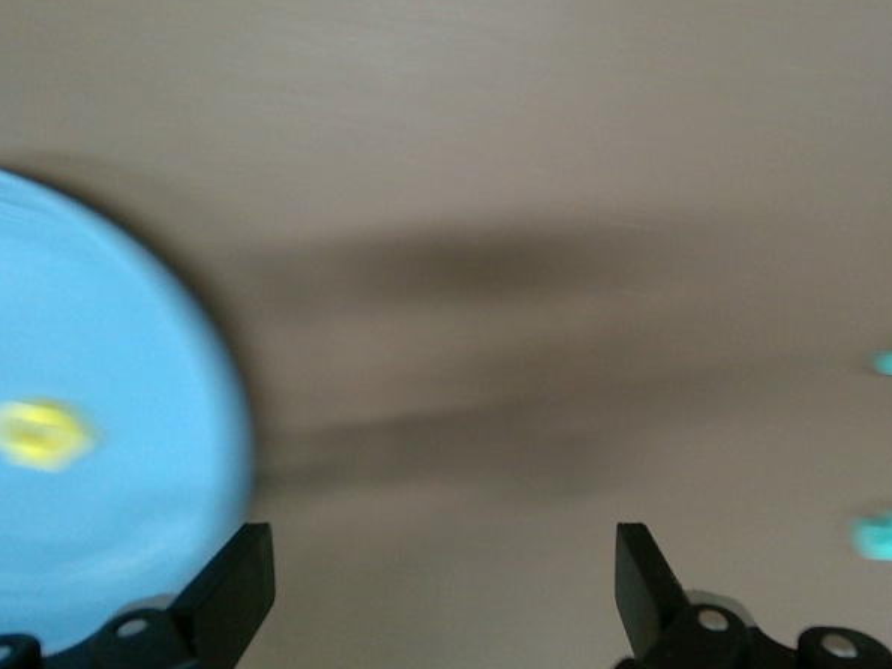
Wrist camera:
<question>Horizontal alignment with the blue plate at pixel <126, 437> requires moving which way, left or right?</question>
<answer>left</answer>
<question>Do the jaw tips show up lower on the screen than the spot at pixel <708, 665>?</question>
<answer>no</answer>
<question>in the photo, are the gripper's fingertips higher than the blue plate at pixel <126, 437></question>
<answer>no</answer>
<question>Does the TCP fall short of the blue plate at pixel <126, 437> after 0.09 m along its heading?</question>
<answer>no</answer>
